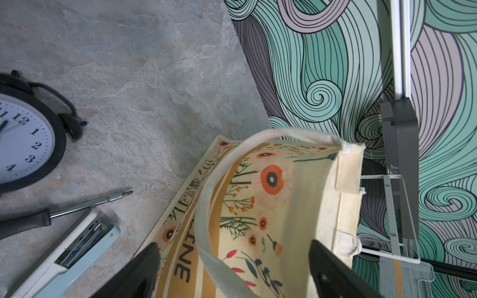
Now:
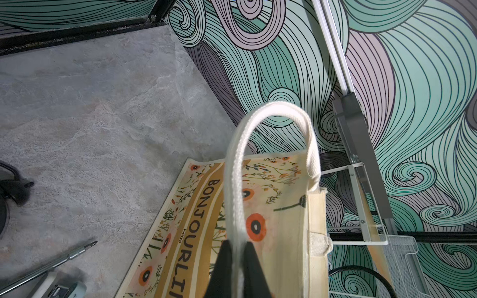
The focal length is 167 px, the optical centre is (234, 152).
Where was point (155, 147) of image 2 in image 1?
[192, 115]
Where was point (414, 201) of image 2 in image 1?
[443, 229]
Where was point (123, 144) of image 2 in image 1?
[164, 105]
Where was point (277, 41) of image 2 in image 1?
[333, 26]
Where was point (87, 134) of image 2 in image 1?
[135, 87]
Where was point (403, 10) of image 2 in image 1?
out of view
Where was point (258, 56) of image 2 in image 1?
[308, 41]
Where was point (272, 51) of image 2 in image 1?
[325, 37]
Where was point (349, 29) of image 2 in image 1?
[424, 24]
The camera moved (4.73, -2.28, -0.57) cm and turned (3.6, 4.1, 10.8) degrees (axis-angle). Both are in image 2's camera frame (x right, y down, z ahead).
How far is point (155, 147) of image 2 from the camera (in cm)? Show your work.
Same point in image 1: (192, 115)
Lens distortion: small
Corrected for the turn = (192, 115) rotated by (-3.6, -4.1, -10.8) degrees = (174, 135)
Shift in x = 174 - 155 = 19 px
Pixels from centre = 174 - 234 = -60 px
Depth = (focal length * move right - pixels from centre * move ahead) / shift = (167 * 4.73 - (-60) * (-0.57)) / 19 = (789.91 - 34.2) / 19 = 755.71 / 19 = 39.8 cm
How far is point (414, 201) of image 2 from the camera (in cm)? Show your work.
Same point in image 1: (443, 229)
Lens distortion: small, but non-square pixels can throw off triangulation
Estimated depth ≈ 65.5 cm
